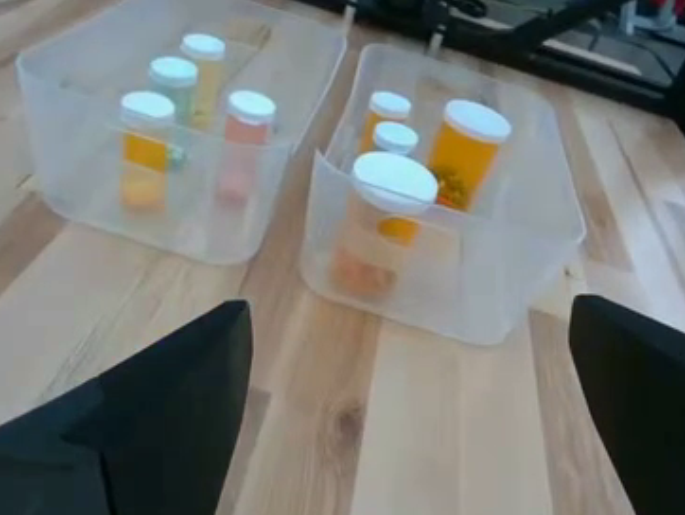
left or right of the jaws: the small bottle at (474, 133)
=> right
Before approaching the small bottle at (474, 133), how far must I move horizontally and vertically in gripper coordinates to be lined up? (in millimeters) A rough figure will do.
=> 67 mm to the right / 28 mm down
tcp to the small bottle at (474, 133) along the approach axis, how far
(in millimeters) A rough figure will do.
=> 293 mm
